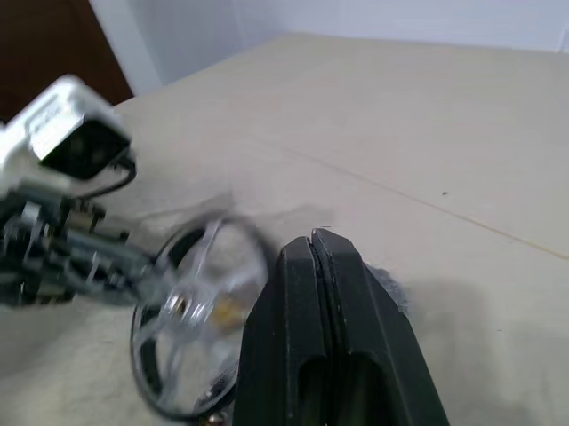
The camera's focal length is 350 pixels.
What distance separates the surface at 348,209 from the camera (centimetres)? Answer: 29.0
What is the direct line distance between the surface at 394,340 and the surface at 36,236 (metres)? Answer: 0.163
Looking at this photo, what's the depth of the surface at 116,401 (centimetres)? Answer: 18.9
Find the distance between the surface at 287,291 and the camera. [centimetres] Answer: 6.9
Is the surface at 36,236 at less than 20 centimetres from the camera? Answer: Yes.
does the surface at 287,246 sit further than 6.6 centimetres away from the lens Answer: Yes.
